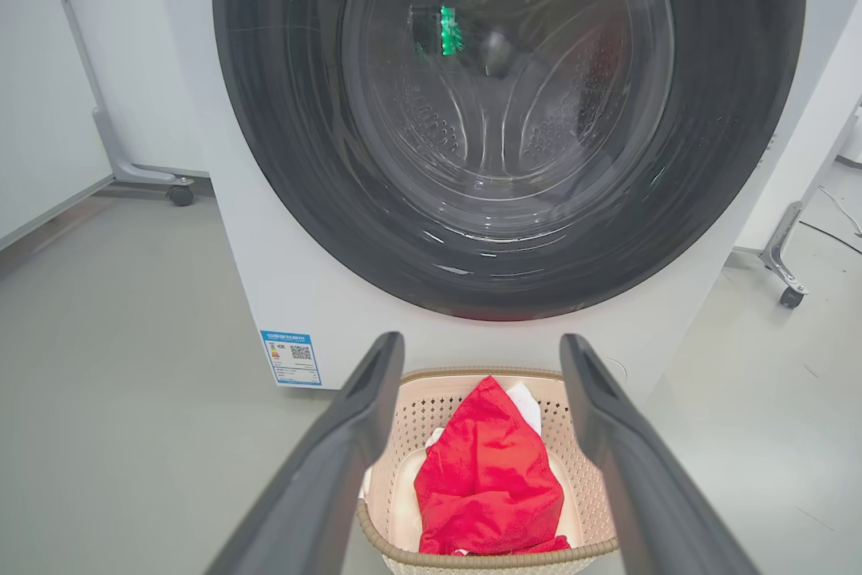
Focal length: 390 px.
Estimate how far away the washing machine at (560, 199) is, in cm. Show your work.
True size ~ 54.9 cm
Edge pixels: (217, 199), (756, 199)
Apparent size = 756 - 217 = 539 px
Distance from the camera = focal length * true size / apparent size = 390 * 54.9 / 539 = 39.7 cm
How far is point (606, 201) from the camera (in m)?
0.406
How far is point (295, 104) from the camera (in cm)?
32.8
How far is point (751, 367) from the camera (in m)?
0.763
